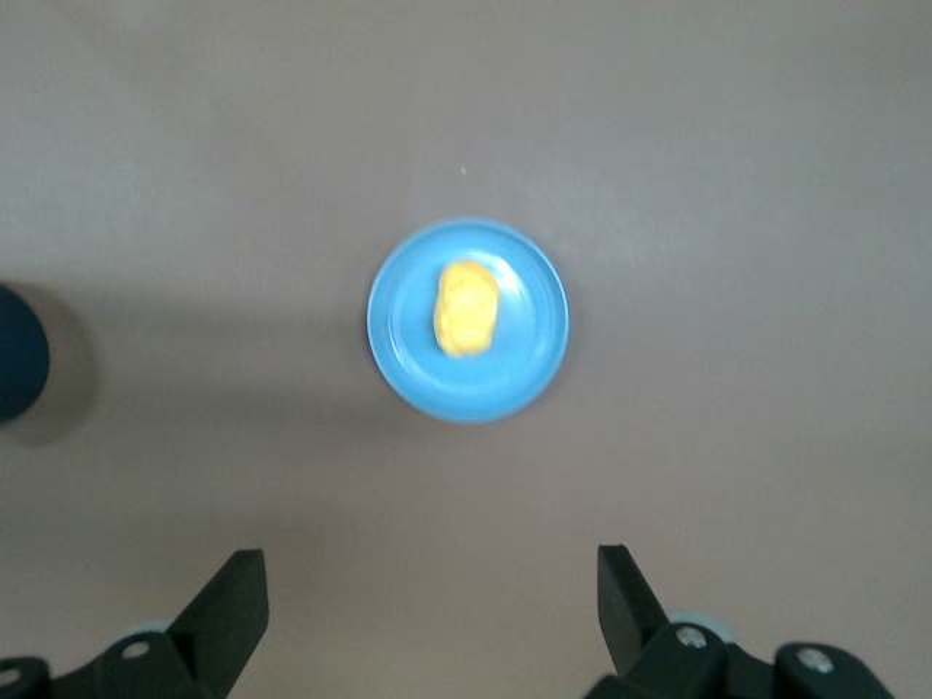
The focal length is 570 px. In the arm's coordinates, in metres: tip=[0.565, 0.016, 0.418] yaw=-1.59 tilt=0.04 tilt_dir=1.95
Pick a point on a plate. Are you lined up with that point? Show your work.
Plate: at (484, 386)
Spot straight below the gripper: (471, 357)
Offset right in the image ≈ 0.013 m
Offset up in the image ≈ -0.030 m
Image right, in the arm's axes = (cos(yaw), sin(yaw)) = (cos(-1.59), sin(-1.59)) = (-0.019, -1.000)
Image up, in the arm's axes = (-sin(yaw), cos(yaw)) = (1.000, -0.019)
Move = offset right * image right + offset up * image up = 0.013 * (-0.019, -1.000) + (-0.030) * (1.000, -0.019) = (-0.030, -0.012) m
New position = tip + move = (0.565, 0.016) + (-0.030, -0.012) = (0.535, 0.004) m
Distance to move = sqrt((-0.030)^2 + (-0.012)^2) = 0.032 m
Lined up (within 0.02 m)? 0.032 >= 0.02, so no
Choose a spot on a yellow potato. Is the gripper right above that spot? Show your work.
Yellow potato: at (468, 297)
Spot straight below the gripper: (471, 357)
Offset right in the image ≈ 0.000 m
Offset up in the image ≈ 0.061 m
Image right, in the arm's axes = (cos(yaw), sin(yaw)) = (cos(-1.59), sin(-1.59)) = (-0.019, -1.000)
Image up, in the arm's axes = (-sin(yaw), cos(yaw)) = (1.000, -0.019)
Move = offset right * image right + offset up * image up = 0.000 * (-0.019, -1.000) + 0.061 * (1.000, -0.019) = (0.061, -0.001) m
New position = tip + move = (0.565, 0.016) + (0.061, -0.001) = (0.626, 0.015) m
Distance to move = sqrt(0.061^2 + (-0.001)^2) = 0.061 m
Lined up (within 0.02 m)? 0.061 >= 0.02, so no
